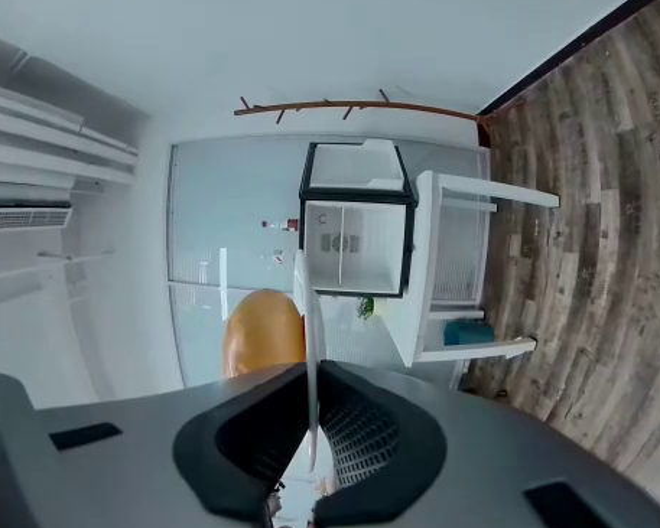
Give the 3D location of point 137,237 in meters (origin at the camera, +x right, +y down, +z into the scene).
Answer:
(-1.540, -0.203, 1.389)

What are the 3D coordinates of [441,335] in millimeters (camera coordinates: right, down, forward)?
(777, 502, 1409)

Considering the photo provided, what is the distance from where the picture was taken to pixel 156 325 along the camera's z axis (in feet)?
4.972

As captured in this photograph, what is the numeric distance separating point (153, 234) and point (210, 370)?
1.195 meters

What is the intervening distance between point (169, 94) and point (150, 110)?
13.51 inches

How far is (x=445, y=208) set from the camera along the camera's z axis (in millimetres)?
1306

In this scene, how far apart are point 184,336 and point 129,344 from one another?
0.736 metres

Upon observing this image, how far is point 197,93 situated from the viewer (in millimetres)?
1056

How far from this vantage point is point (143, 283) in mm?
1453

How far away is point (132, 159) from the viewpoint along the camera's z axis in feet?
4.046

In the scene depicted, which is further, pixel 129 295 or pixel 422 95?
pixel 129 295

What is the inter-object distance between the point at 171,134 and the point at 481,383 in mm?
2867

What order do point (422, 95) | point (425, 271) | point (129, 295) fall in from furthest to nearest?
1. point (129, 295)
2. point (422, 95)
3. point (425, 271)

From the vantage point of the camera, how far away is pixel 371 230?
3.479 ft

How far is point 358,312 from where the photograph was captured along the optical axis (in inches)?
52.96

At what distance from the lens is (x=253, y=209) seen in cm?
136.5

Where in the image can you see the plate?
[312,322]

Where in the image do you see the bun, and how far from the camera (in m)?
[262, 329], 0.127 m

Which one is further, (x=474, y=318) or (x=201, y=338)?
(x=201, y=338)
